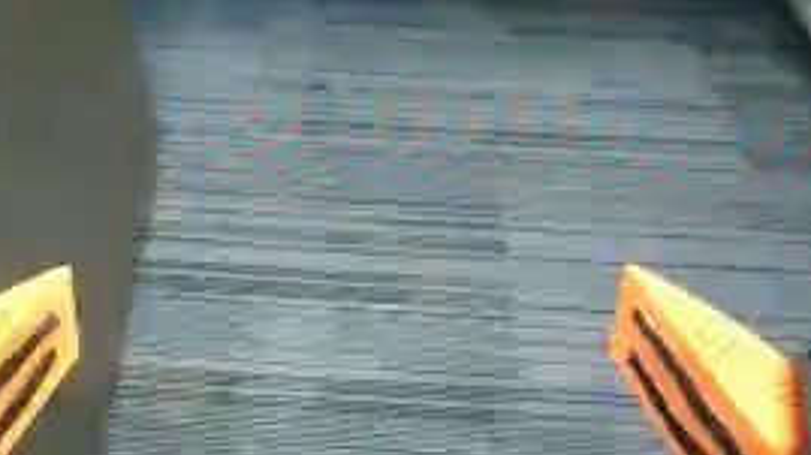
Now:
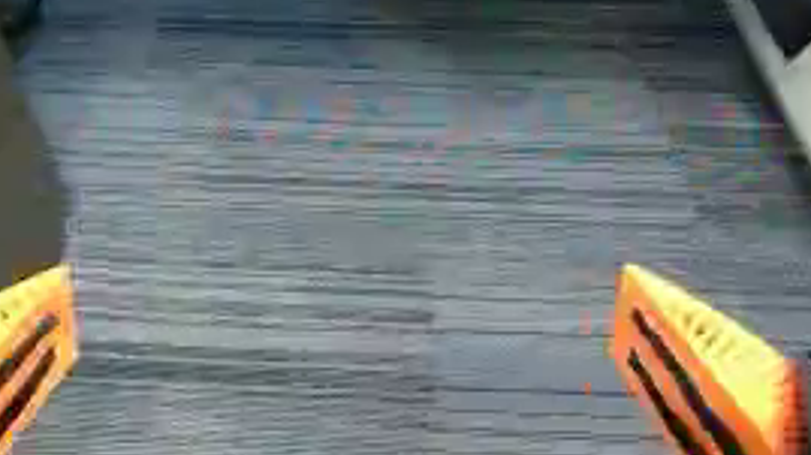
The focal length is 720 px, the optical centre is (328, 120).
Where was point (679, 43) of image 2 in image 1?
[727, 7]
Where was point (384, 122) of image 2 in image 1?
[449, 76]
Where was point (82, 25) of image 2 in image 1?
out of view
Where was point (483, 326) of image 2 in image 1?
[552, 256]
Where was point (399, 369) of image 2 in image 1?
[476, 291]
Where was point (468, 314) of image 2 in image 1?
[537, 246]
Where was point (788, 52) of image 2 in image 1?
out of view
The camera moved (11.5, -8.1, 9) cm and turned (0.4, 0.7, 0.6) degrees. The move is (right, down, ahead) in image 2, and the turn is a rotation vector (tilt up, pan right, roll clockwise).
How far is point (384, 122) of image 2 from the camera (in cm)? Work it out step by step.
In image 1: (449, 76)
Lens distortion: small
With the camera's turn undone = (449, 76) rotated by (-0.4, -0.7, -0.6) degrees = (439, 80)
Parallax in x = 439 - 384 = 55 px
Pixels from centre = 439 - 328 = 111 px
Depth = (focal length * move right - pixels from centre * move ahead) / parallax = (720 * 11.5 - 111 * 9) / 55 = (8280 - 999) / 55 = 7281 / 55 = 132.4 cm
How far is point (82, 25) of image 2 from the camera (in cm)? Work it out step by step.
In image 1: out of view, so can't triangulate
Estimated depth ≈ 149.2 cm
